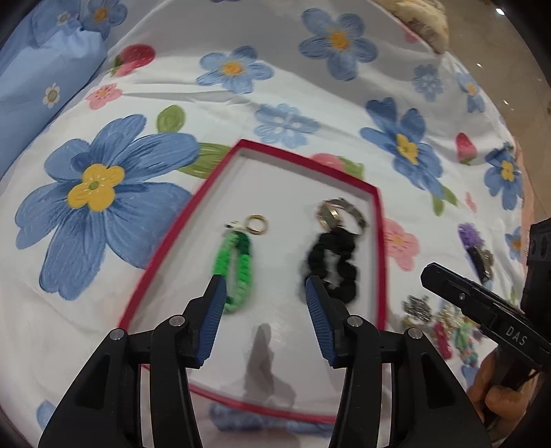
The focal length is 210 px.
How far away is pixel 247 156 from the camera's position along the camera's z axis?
0.285 meters

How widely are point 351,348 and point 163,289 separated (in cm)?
15.7

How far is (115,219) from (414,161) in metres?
0.576

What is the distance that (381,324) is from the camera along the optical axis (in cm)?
16.2

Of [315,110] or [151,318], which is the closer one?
[151,318]

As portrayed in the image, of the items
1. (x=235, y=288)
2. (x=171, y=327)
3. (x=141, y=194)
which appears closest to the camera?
(x=171, y=327)

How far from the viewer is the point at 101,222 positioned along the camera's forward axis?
0.178m

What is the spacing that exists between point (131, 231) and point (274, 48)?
40.7cm

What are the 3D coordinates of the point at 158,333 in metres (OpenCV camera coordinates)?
(-0.041, 0.040, 0.066)

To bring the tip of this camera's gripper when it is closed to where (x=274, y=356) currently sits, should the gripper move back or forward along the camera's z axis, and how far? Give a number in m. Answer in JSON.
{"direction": "forward", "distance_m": 0.024}

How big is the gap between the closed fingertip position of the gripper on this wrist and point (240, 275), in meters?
0.053

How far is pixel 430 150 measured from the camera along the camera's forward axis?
0.421m

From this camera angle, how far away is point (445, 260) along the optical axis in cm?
25.7

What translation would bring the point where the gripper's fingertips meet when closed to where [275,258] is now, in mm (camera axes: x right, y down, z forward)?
(10, -3, 79)

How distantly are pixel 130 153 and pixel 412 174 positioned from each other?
50.8 centimetres

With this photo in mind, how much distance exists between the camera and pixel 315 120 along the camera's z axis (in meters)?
0.344

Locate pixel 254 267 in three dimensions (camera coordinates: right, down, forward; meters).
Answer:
(-0.011, 0.039, 0.200)

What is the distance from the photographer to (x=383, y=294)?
18.0 centimetres

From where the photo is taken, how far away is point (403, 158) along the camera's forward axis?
0.379m

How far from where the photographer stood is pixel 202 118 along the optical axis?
0.970ft

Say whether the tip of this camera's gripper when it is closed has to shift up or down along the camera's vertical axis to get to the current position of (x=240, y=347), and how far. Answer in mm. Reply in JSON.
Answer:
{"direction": "down", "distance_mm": 65}

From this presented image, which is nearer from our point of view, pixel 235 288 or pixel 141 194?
pixel 235 288

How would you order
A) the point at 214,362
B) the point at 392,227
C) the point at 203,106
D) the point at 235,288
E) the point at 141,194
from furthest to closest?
1. the point at 203,106
2. the point at 392,227
3. the point at 141,194
4. the point at 235,288
5. the point at 214,362

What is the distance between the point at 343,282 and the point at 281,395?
11.8 cm

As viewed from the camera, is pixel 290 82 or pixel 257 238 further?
pixel 290 82

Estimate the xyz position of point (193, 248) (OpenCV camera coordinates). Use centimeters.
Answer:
(-6.9, 2.1, 19.4)

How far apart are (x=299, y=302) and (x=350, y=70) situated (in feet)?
1.468
